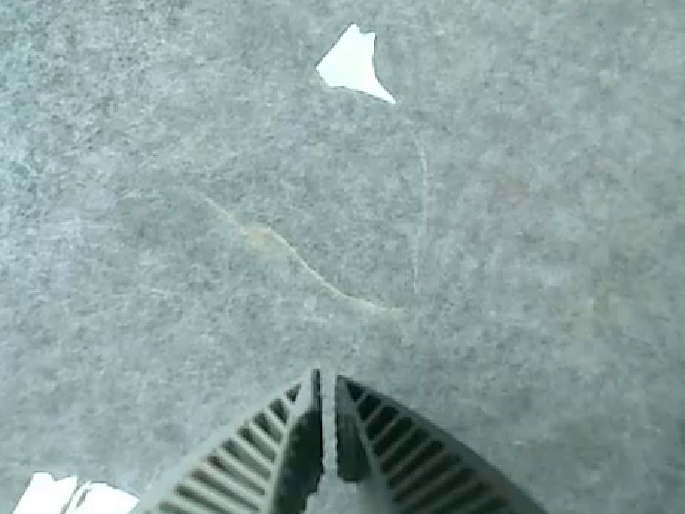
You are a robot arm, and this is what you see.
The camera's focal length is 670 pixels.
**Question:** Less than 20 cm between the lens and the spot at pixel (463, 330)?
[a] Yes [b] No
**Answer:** a

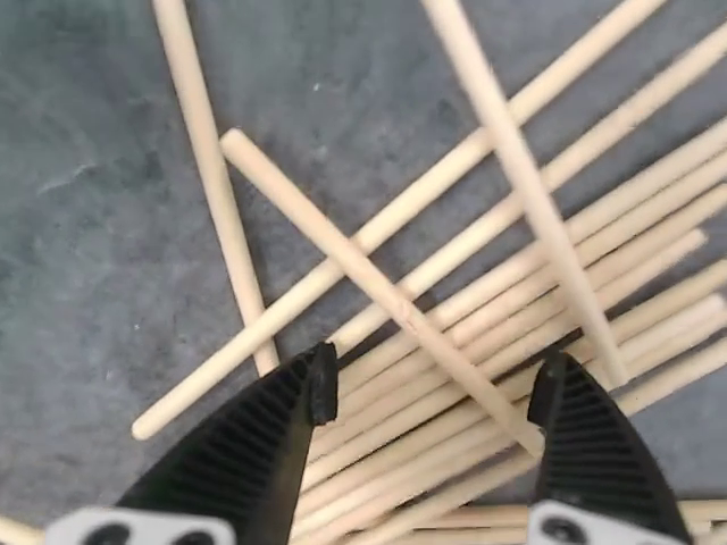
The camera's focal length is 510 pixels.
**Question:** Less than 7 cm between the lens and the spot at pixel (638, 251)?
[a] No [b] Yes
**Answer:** a

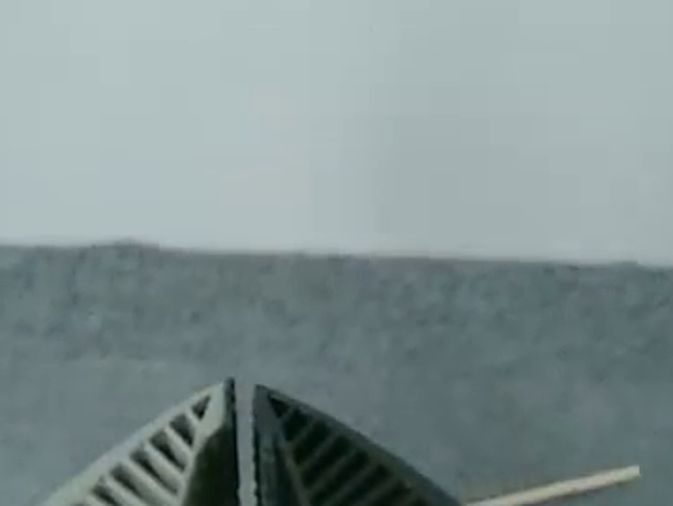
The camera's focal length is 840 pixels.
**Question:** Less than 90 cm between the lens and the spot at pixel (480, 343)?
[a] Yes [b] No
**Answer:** a

